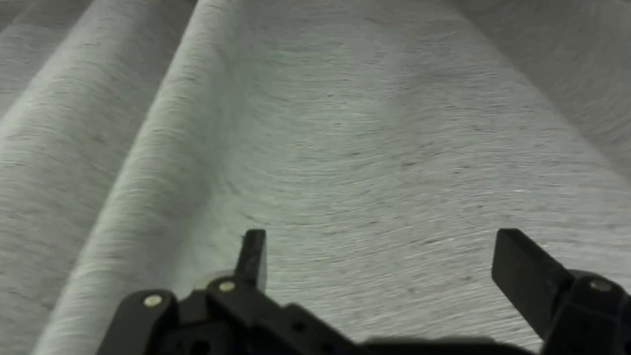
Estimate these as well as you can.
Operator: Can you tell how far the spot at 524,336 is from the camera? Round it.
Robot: About 28 centimeters.
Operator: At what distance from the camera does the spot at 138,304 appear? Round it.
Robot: About 10 centimeters.
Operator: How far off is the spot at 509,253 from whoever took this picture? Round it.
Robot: About 15 centimeters.
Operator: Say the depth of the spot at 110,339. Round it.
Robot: About 9 centimeters.
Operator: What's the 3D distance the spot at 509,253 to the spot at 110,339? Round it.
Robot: About 13 centimeters.
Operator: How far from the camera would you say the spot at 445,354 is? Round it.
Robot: About 9 centimeters.
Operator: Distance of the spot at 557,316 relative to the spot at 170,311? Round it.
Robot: About 9 centimeters.
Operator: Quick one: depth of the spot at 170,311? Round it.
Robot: About 10 centimeters.
